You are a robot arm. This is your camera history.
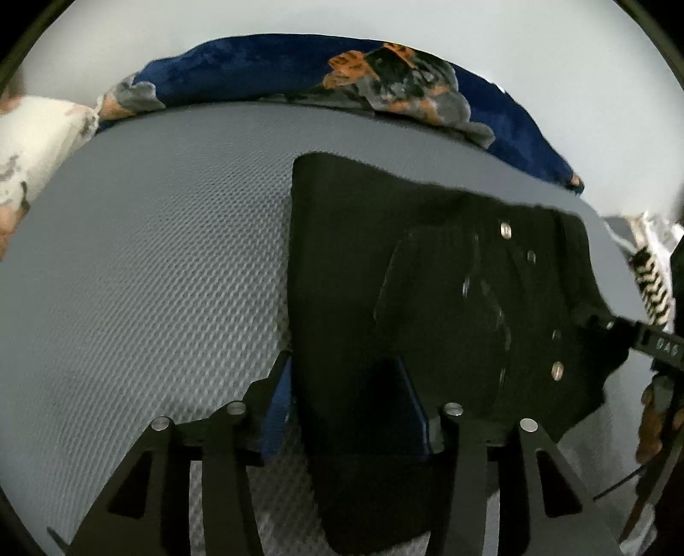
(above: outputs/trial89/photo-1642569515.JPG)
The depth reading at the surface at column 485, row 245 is 15.8 centimeters.
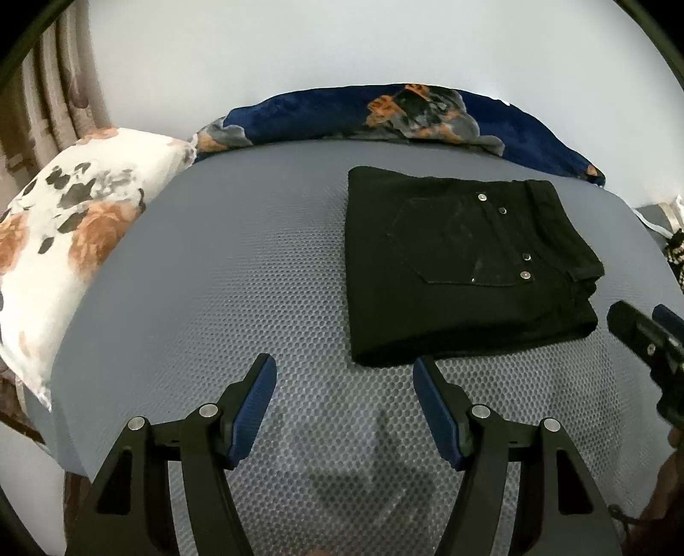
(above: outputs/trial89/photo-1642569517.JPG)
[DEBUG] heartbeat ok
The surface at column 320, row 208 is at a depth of 32.1 centimeters.
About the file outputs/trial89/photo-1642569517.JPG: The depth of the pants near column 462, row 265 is 20.3 centimeters.
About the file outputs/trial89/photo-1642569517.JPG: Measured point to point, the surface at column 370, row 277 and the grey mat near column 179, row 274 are 21.7 centimeters apart.
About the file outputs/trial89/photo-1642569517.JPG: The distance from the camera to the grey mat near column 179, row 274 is 26.7 centimeters.
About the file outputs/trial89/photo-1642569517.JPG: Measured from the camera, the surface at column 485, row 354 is 18.7 centimeters away.
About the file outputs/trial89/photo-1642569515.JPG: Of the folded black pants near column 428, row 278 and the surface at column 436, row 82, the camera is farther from the surface at column 436, row 82.
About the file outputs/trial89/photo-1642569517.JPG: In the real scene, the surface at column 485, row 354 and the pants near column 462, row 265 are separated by 7.5 centimeters, point to point.
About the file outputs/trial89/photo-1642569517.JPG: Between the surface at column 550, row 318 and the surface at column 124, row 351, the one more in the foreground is the surface at column 550, row 318.
